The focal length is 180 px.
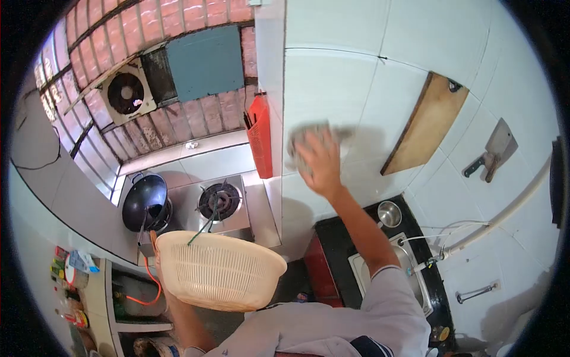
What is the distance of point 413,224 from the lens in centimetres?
79.2

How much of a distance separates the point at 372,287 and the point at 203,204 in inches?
32.90

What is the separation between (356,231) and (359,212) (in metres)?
0.044

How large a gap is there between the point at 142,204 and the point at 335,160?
941 mm

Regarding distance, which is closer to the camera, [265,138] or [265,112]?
[265,112]

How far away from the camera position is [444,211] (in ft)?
1.871

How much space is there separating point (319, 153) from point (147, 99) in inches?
34.21

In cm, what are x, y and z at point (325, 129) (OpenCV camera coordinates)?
(7.5, -10.3, 34.0)

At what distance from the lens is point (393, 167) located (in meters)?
0.539

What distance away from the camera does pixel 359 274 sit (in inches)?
25.32

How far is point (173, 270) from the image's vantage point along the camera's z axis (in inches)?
10.11

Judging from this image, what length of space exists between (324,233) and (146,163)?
3.441ft

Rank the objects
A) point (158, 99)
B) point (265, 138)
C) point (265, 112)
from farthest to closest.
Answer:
point (158, 99) > point (265, 138) > point (265, 112)

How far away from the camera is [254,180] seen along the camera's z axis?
1103 millimetres

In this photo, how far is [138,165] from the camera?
81.8 centimetres

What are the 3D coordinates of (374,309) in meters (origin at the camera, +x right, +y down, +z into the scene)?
(0.162, 0.235, 0.246)

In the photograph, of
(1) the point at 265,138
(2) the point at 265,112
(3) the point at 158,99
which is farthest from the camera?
(3) the point at 158,99

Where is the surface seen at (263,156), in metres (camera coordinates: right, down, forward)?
(-0.070, -0.076, 0.538)

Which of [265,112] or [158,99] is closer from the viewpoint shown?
[265,112]

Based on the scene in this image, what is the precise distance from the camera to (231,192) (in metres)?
0.910

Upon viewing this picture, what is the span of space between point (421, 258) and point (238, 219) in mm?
934

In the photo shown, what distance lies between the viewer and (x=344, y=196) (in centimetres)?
41.0
